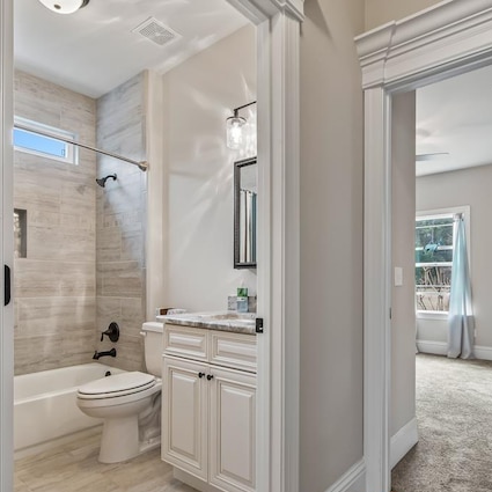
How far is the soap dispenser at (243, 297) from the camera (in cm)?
230.6
